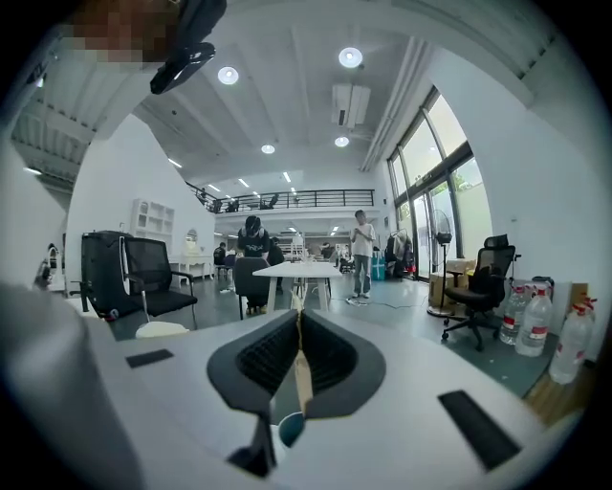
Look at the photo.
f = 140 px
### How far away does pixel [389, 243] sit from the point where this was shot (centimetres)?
Roughly 403.9 centimetres from the viewpoint.

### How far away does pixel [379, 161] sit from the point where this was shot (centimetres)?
Roughly 490.1 centimetres from the viewpoint.

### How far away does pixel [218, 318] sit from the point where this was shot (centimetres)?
Roughly 158.8 centimetres from the viewpoint.

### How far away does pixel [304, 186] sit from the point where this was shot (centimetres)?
Roughly 613.8 centimetres from the viewpoint.

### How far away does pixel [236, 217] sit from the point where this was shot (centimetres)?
Roughly 618.1 centimetres from the viewpoint.

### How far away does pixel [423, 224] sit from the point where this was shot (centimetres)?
Roughly 314.3 centimetres from the viewpoint.

